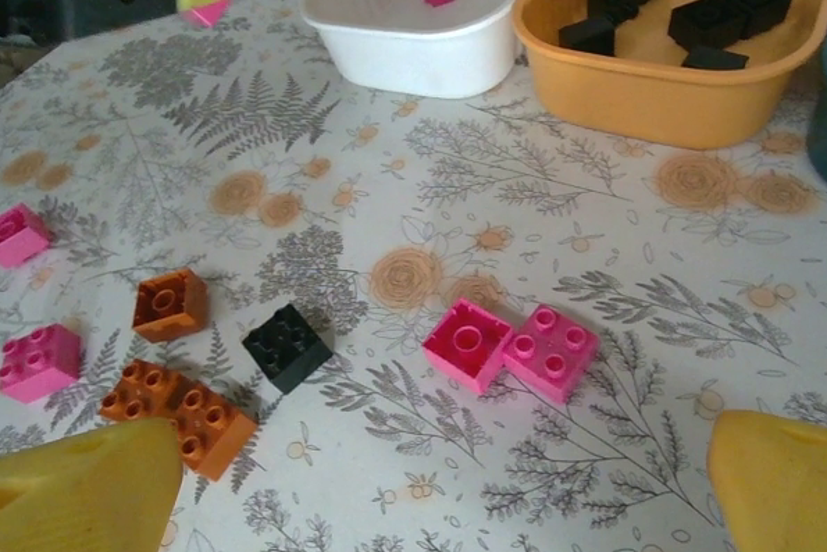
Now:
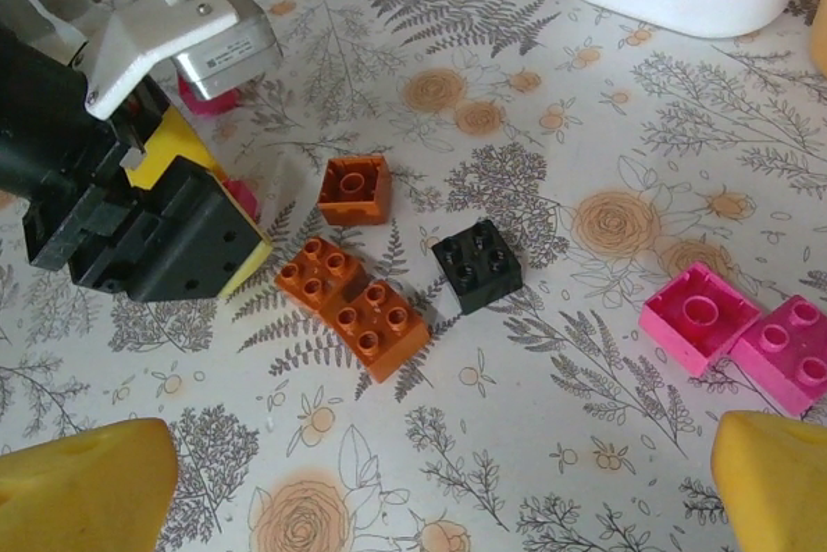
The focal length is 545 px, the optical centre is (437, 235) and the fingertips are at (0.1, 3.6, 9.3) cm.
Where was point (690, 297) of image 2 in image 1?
[458, 329]
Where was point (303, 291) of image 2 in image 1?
[126, 415]
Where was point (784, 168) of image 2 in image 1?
[532, 197]
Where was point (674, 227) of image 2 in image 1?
[452, 268]
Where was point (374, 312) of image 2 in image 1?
[196, 416]
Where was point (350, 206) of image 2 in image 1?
[164, 322]
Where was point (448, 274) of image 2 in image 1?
[259, 363]
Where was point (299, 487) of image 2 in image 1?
out of view
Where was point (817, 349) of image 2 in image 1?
[557, 346]
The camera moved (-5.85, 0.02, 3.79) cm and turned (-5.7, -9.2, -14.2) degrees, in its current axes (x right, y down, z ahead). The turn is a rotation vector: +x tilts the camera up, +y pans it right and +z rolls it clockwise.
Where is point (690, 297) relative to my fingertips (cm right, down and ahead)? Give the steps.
In image 1: (458, 329)
Lens distortion: small
Corrected for the turn = (458, 329) rotated by (5.7, 9.2, 14.2) degrees = (528, 289)
Disparity in x = 528 − 690 = -162 px
Pixels from centre = 528 − 437 = 91 px
Depth = (focal length × move right − pixels from centre × move ahead) ÷ disparity = (545 × (-5.85) − 91 × 3.79) ÷ (-162) = (-3188.25 − 344.89) ÷ (-162) = -3533.14 ÷ (-162) = 21.8 cm
Right of the camera = (x − centre x) × depth ÷ focal length = (690 − 437) × 21.8 ÷ 545 = 10.1 cm
Down from the camera = (y − centre y) × depth ÷ focal length = (297 − 235) × 21.8 ÷ 545 = 2.5 cm
From the fingertips = (right, down, depth) − fingertips = (10.1, 2.5, 21.8) − (0.1, 3.6, 9.3) = (10.0, -1.1, 12.5) cm
Between the fingers? no
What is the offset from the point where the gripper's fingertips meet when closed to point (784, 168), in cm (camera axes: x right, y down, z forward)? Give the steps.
In image 1: (532, 197)
Lens distortion: small
Corrected for the turn = (532, 197) rotated by (5.7, 9.2, 14.2) degrees = (640, 177)
Disparity in x = 640 − 784 = -144 px
Pixels from centre = 640 − 437 = 203 px
Depth = (focal length × move right − pixels from centre × move ahead) ÷ disparity = (545 × (-5.85) − 203 × 3.79) ÷ (-144) = (-3188.25 − 769.37) ÷ (-144) = -3957.62 ÷ (-144) = 27.5 cm
Right of the camera ≈ 17.8 cm
Down from the camera ≈ -3.4 cm
From the fingertips = (right, down, depth) − fingertips = (17.8, -3.4, 27.5) − (0.1, 3.6, 9.3) = (17.7, -7.0, 18.2) cm
Between the fingers? no
